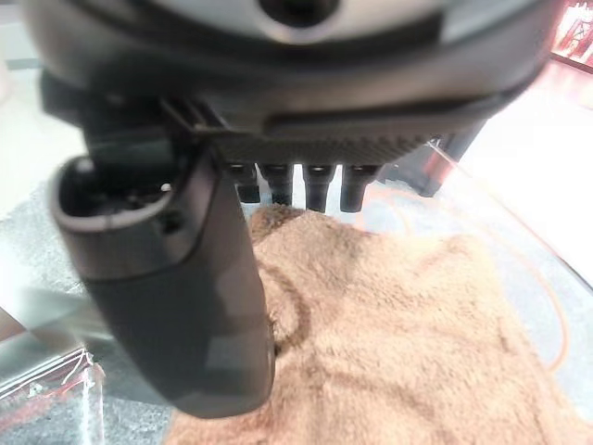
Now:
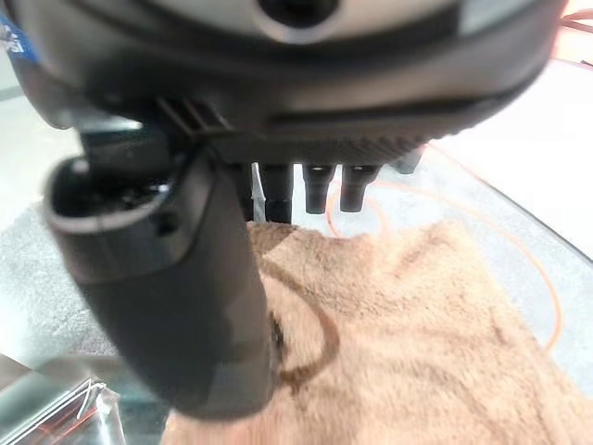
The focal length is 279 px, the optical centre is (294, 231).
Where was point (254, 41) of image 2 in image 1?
on the gripper
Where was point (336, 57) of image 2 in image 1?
on the gripper
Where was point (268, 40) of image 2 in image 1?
on the gripper
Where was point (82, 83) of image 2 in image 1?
on the gripper
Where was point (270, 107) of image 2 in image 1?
on the gripper
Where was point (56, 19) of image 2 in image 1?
on the gripper
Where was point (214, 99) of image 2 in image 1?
on the gripper
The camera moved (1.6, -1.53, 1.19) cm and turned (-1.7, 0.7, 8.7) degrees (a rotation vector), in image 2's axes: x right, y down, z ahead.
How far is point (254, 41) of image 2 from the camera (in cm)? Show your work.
Match in image 1: it moves with the camera, so can't triangulate
Depth ≈ 4.1 cm
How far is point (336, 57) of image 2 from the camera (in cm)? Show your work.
Match in image 1: it moves with the camera, so can't triangulate
Depth ≈ 4.3 cm
